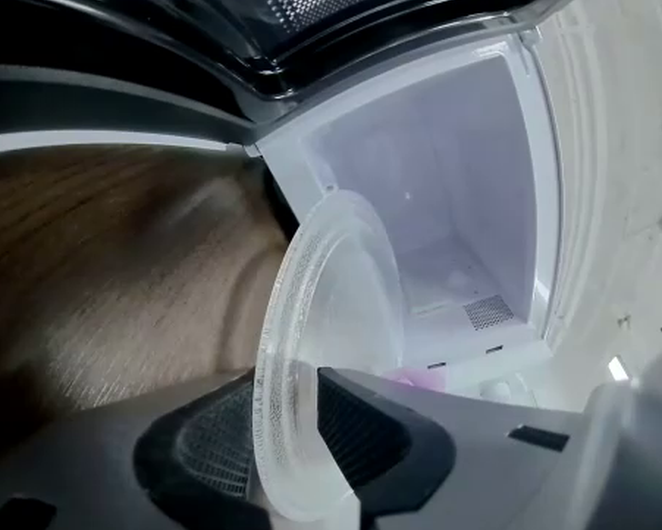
Query: Camera distance of pixel [144, 209]?
A) 18mm
B) 73mm
C) 36mm
Result: B
Query: For my depth test, please say which of pixel [281, 228] and pixel [269, 325] is the farther object.
A) pixel [269, 325]
B) pixel [281, 228]
Result: B
Query: Next: depth of pixel [358, 129] minus depth of pixel [436, 106].
A) 137mm
B) 72mm
C) 260mm
Result: B
Query: Say whether pixel [408, 313] sits closer to the lens than pixel [345, 184] does.
A) No
B) Yes
Result: B
Query: Estimate the true distance between pixel [408, 313] and pixel [436, 106].
A) 3245mm
B) 1510mm
C) 703mm
D) 327mm
Result: D
